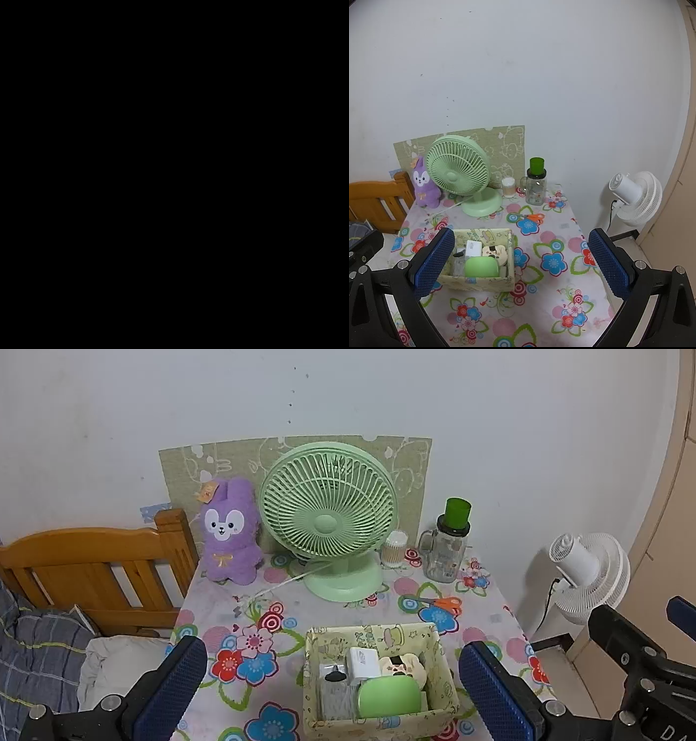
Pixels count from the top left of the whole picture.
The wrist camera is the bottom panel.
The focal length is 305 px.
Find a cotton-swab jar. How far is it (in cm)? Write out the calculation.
Position in the image: (395, 550)
Endpoints: (388, 568), (399, 530)
Apparent size = √((399 − 388)² + (568 − 530)²) = 40 px
True size ≈ 9.1 cm
Distance from the camera = focal length × true size / apparent size = 305 × 9.1 / 40 = 69.4 cm
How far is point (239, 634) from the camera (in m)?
0.55
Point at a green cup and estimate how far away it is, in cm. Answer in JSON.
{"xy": [457, 514], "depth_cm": 56.2}
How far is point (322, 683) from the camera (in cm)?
45.0
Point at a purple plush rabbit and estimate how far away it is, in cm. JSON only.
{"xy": [228, 534], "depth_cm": 59.9}
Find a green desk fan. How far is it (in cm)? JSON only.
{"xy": [330, 523], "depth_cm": 45.2}
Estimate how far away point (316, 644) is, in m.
0.45
